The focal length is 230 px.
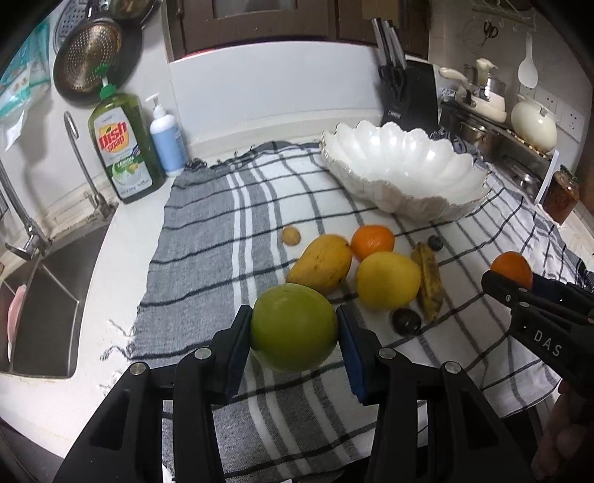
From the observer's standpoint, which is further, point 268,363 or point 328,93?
point 328,93

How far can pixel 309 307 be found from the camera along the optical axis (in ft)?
0.322

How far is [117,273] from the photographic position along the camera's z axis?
25.7cm

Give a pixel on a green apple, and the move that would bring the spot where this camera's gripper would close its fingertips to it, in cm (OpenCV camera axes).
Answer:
[293, 326], offset (0.0, -0.3, -3.7)

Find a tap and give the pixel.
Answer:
(23, 219)

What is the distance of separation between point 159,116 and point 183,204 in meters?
0.203

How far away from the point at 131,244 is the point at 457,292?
457 mm

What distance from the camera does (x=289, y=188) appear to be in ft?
1.153

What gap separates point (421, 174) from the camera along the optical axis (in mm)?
368

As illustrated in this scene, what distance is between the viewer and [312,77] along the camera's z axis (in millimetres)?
419

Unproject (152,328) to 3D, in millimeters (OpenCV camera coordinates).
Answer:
(-152, 82, 200)

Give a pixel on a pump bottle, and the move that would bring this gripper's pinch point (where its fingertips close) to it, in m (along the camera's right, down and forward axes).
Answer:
[167,137], offset (-0.249, -0.260, 0.225)

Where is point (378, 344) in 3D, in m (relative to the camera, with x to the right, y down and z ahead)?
(0.032, 0.036, 0.079)

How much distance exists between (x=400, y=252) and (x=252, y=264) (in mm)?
176

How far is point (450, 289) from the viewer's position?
21.3 centimetres

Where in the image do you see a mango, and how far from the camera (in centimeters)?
(320, 263), 20.8 centimeters

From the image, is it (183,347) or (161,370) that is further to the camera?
(183,347)

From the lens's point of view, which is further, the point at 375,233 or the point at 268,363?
the point at 375,233

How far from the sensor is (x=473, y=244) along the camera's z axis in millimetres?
254

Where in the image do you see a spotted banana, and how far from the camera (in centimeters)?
(428, 279), 19.6 centimeters

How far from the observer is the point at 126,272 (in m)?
0.257

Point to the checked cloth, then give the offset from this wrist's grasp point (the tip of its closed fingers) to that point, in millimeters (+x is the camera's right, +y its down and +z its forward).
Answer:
[229, 238], offset (-82, -53, 153)

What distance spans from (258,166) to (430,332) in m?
0.388
